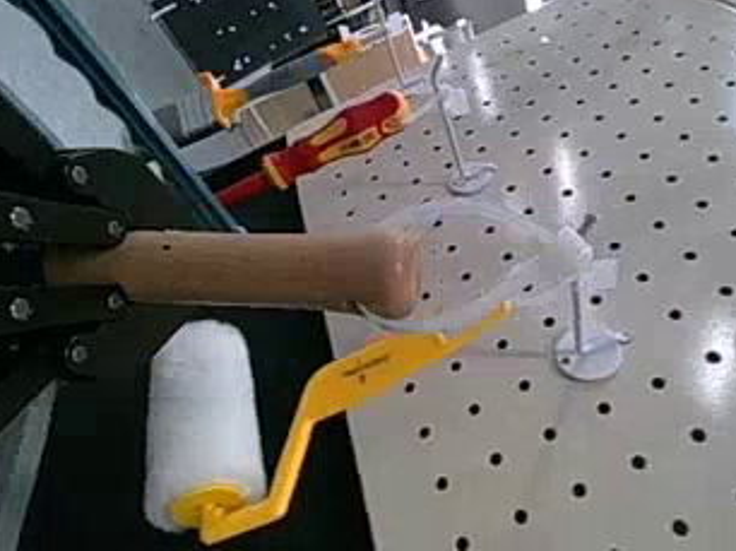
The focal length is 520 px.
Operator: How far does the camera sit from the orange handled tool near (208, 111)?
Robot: 46.8 cm.
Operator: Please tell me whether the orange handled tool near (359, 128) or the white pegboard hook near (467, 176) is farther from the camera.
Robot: The white pegboard hook.
